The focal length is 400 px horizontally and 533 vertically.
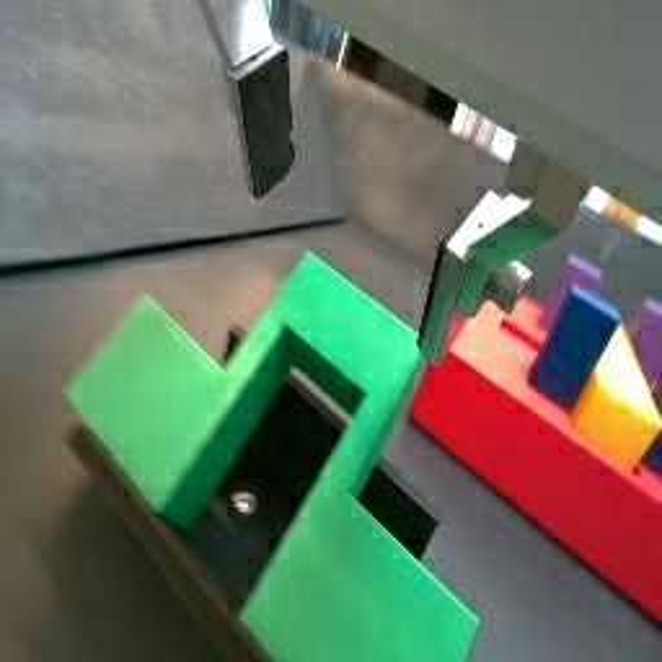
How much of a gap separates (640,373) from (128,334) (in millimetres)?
338

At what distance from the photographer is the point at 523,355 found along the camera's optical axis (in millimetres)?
322

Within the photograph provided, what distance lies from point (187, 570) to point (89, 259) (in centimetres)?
23.5

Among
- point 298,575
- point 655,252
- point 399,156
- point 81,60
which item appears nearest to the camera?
point 298,575

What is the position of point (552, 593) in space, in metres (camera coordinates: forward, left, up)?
(0.230, -0.132, -0.114)

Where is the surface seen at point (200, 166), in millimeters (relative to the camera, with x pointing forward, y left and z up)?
(391, 120, 120)

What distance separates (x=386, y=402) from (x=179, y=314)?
0.629ft

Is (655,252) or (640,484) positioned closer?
(640,484)

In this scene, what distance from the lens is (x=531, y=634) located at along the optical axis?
205 mm

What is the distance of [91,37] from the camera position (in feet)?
1.061

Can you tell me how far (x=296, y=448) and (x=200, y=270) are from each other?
19.7 centimetres

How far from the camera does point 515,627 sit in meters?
0.205

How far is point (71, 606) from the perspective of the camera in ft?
0.463

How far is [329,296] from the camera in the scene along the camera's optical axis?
17.2 centimetres

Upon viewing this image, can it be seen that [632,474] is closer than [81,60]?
Yes

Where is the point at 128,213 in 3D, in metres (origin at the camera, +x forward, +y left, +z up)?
(0.318, 0.155, 0.070)

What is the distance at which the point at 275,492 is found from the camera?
0.198 metres

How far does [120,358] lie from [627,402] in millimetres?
281

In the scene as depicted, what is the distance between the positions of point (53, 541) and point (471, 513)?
22.4 cm

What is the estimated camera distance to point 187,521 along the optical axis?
6.42 inches

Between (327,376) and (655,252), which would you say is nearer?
(327,376)

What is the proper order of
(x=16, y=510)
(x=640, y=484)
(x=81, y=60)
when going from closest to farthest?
(x=16, y=510) → (x=640, y=484) → (x=81, y=60)

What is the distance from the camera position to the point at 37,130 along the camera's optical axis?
0.903 ft
